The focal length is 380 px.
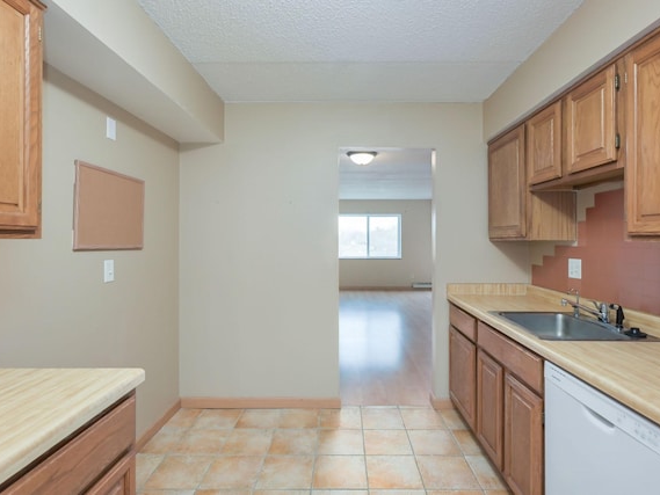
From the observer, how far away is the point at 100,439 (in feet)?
3.57

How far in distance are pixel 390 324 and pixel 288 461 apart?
13.3ft

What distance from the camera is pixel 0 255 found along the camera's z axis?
146 centimetres

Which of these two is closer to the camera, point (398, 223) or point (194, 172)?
point (194, 172)

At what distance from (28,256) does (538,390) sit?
2258mm

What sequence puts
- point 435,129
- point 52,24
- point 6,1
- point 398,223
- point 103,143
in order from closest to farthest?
point 6,1 → point 52,24 → point 103,143 → point 435,129 → point 398,223

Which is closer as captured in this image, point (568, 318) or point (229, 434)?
point (568, 318)

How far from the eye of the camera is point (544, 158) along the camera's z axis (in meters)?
2.18

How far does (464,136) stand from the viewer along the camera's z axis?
3.03 metres

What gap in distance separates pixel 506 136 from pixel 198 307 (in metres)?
2.67

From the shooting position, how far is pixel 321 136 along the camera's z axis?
3.03 m

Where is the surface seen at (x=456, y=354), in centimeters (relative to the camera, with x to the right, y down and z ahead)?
(95, 80, 282)

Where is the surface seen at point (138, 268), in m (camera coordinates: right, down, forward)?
(-1.24, 0.14, 2.44)

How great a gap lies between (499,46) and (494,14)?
0.34 meters

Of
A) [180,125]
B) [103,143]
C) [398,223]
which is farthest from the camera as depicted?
[398,223]

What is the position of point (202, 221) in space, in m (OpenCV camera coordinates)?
(-1.03, -0.21, 3.04)

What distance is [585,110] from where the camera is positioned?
1810 mm

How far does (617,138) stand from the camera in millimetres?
1594

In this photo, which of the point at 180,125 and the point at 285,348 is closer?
the point at 180,125

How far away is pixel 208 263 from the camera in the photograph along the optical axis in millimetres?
3044

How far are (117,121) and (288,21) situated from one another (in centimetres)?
114

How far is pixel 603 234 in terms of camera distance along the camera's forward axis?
87.3 inches

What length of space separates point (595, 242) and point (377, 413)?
1.94 meters
